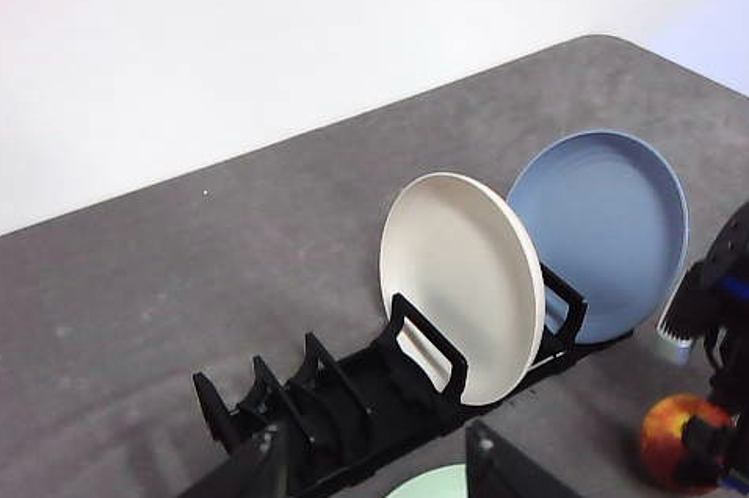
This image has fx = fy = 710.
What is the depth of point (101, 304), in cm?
75.3
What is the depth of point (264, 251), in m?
0.808
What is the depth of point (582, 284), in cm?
67.8
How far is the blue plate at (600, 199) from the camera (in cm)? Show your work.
Real span ~ 18.5 cm
Edges: (566, 137), (653, 311)
Span in pixels = sqrt((653 - 566)**2 + (311 - 137)**2) = 195 px
Distance = focal length * real span / span in pixels = 710 * 18.5 / 195 = 67.4 cm
